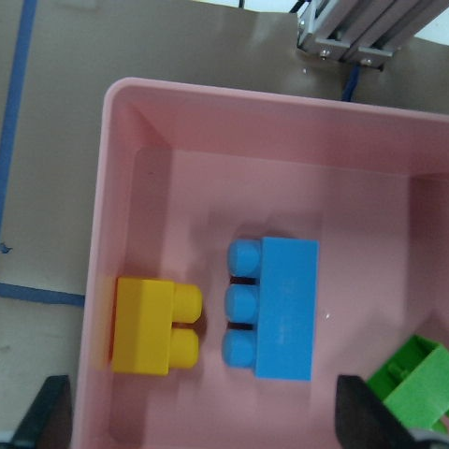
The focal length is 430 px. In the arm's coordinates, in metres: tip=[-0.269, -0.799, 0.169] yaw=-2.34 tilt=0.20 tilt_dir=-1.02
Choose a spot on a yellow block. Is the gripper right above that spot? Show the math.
Yellow block: at (148, 346)
Going straight down, the gripper lands at: (182, 326)
Offset right in the image: about -0.024 m
Offset up in the image: about -0.010 m
Image right, in the arm's axes = (cos(yaw), sin(yaw)) = (cos(-2.34), sin(-2.34)) = (-0.696, -0.718)
Image up, in the arm's axes = (-sin(yaw), cos(yaw)) = (0.718, -0.696)
Move = offset right * image right + offset up * image up = -0.024 * (-0.696, -0.718) + (-0.010) * (0.718, -0.696) = (0.010, 0.024) m
New position = tip + move = (-0.269, -0.799) + (0.010, 0.024) = (-0.259, -0.775) m
Distance to move = sqrt(0.010^2 + 0.024^2) = 0.026 m
Lined up (within 0.02 m)? 0.026 >= 0.02, so no
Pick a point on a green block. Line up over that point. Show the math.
Green block: at (423, 383)
Going straight down, the gripper lands at: (182, 326)
Offset right in the image: about 0.163 m
Offset up in the image: about -0.042 m
Image right, in the arm's axes = (cos(yaw), sin(yaw)) = (cos(-2.34), sin(-2.34)) = (-0.696, -0.718)
Image up, in the arm's axes = (-sin(yaw), cos(yaw)) = (0.718, -0.696)
Move = offset right * image right + offset up * image up = 0.163 * (-0.696, -0.718) + (-0.042) * (0.718, -0.696) = (-0.144, -0.088) m
New position = tip + move = (-0.269, -0.799) + (-0.144, -0.088) = (-0.413, -0.887) m
Distance to move = sqrt((-0.144)^2 + (-0.088)^2) = 0.169 m
Lined up before moving (within 0.02 m)? 0.169 >= 0.02, so no
